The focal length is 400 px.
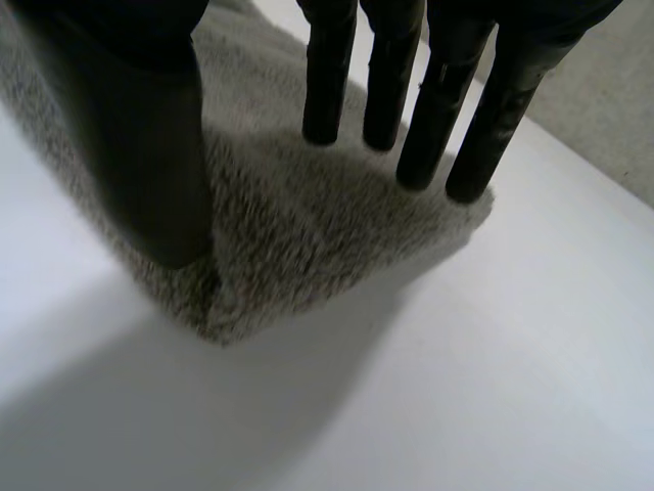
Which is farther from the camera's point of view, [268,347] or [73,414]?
[268,347]

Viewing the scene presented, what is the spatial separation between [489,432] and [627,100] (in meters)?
0.61

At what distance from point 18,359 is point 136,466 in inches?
1.90

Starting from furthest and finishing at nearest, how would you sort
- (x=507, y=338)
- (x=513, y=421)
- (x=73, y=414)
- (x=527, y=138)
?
(x=527, y=138) > (x=507, y=338) > (x=513, y=421) > (x=73, y=414)

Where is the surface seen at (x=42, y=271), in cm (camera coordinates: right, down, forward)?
(-9.7, 1.0, 13.8)

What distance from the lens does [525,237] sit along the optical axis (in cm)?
30.1

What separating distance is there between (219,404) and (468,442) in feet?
0.32

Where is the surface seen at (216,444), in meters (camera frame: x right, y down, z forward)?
(-0.034, 0.064, 0.126)

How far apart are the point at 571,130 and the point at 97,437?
0.71m

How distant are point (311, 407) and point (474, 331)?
0.10 m

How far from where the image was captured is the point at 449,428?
15.8 cm

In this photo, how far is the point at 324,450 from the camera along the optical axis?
0.14 metres

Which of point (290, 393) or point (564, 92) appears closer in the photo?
point (290, 393)

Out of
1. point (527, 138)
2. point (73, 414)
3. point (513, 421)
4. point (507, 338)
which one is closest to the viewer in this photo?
point (73, 414)

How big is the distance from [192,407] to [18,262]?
0.256 ft

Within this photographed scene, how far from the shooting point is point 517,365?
7.72 inches

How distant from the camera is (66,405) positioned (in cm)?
11.8

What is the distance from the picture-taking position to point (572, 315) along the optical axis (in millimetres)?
252

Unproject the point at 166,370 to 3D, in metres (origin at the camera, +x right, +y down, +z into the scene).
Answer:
(-0.052, 0.043, 0.133)

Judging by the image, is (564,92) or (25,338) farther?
(564,92)

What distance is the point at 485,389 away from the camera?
0.582 ft

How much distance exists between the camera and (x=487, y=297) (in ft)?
0.72

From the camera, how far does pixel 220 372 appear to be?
0.14 m
